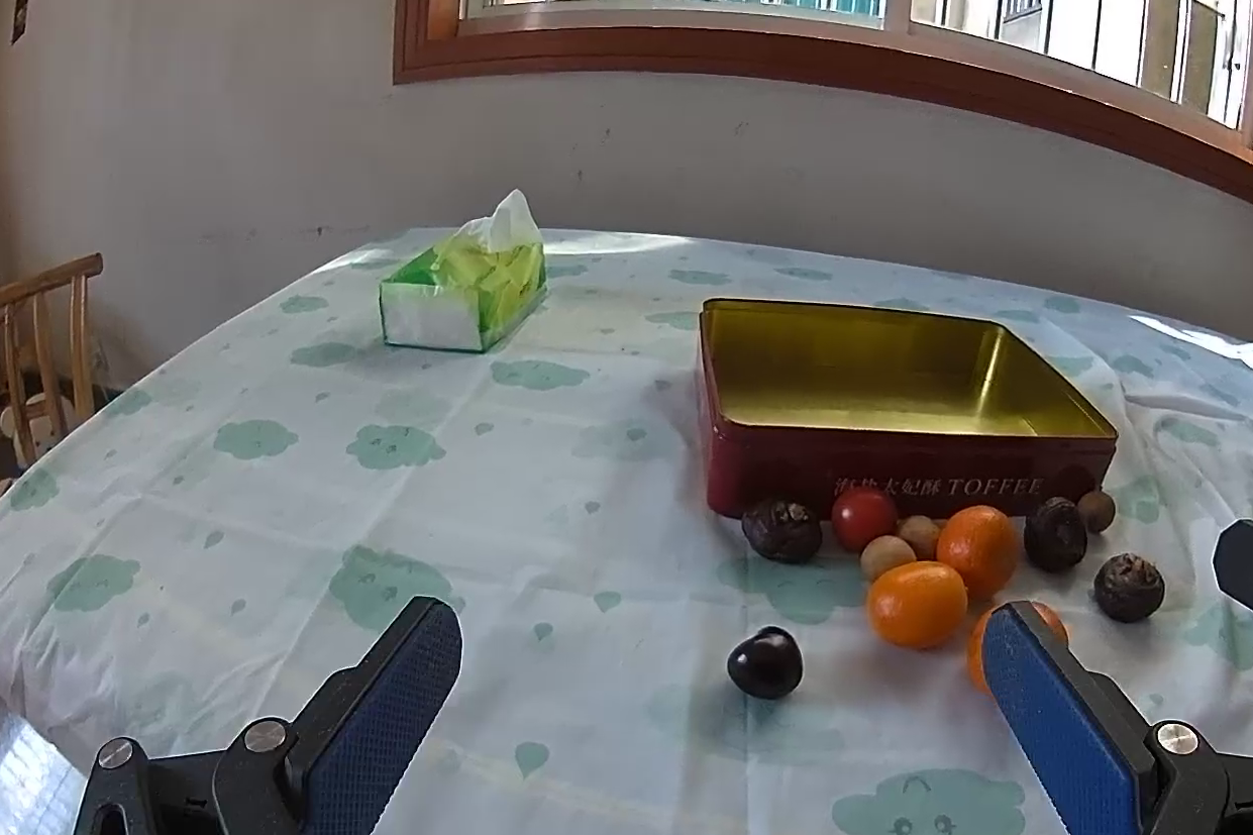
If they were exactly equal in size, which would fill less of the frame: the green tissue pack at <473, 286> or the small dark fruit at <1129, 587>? the green tissue pack
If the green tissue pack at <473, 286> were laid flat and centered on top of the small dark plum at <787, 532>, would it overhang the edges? yes
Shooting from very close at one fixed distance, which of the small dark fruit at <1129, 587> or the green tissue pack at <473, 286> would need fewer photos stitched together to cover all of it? the small dark fruit
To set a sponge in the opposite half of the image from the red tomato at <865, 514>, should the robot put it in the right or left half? left
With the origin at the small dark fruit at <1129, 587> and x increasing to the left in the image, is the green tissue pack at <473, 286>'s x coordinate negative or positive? positive
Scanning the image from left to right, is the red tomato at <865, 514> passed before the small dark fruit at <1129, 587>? yes
